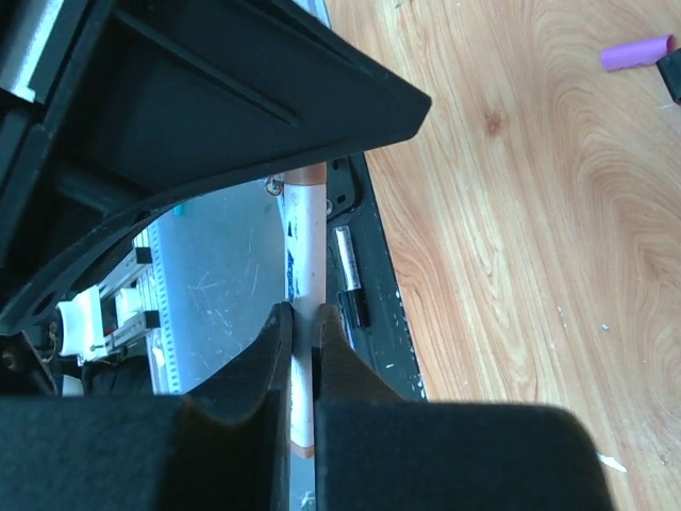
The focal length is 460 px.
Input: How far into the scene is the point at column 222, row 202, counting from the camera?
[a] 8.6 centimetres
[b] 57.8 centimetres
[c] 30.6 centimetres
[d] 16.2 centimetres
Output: b
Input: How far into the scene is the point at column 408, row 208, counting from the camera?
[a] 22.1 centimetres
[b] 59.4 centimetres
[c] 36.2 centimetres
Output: c
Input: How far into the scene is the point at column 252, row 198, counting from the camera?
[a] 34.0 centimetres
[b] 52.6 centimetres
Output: b
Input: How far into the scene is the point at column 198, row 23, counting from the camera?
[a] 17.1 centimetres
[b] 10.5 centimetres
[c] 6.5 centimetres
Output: b
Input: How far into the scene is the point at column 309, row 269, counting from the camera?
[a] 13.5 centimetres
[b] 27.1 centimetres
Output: a
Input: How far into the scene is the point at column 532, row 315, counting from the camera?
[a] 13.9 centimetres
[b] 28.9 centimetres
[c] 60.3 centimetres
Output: b
